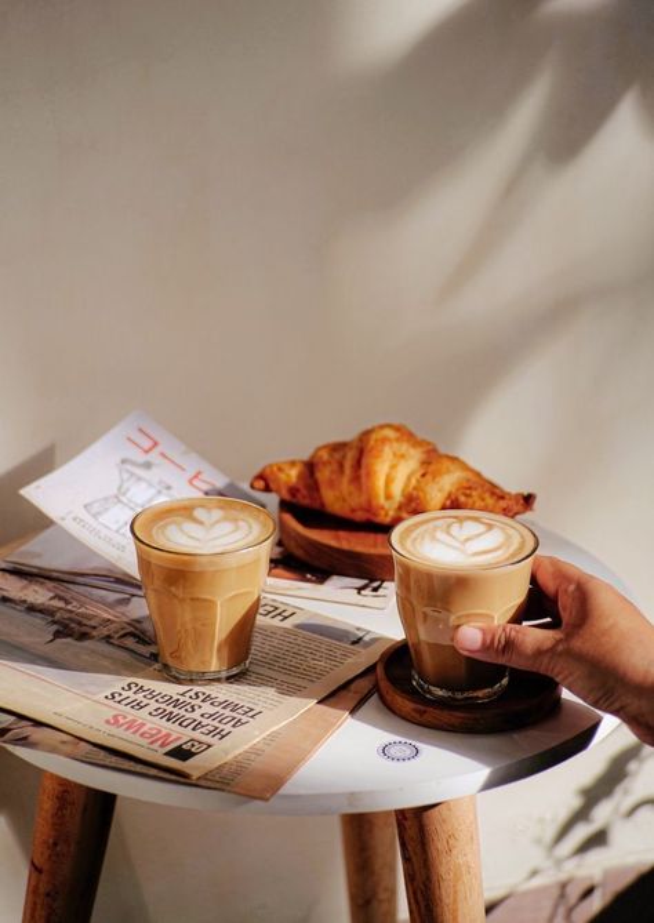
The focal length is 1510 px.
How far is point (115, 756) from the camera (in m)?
0.730
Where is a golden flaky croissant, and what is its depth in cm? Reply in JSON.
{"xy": [385, 479], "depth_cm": 96.3}
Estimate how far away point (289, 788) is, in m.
0.711
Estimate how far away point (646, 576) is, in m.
1.259
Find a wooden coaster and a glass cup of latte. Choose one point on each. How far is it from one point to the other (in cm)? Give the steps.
Wooden coaster: pixel (468, 715), depth ≈ 75.9 cm
Glass cup of latte: pixel (458, 593), depth ≈ 75.9 cm
Difference in the image plane ≈ 6.1 cm
Depth difference = 75.9 − 75.9 = 0.0 cm
Total distance = √(difference in the image plane² + depth difference²) = √(6.1² + 0.0²) = 6.1 cm
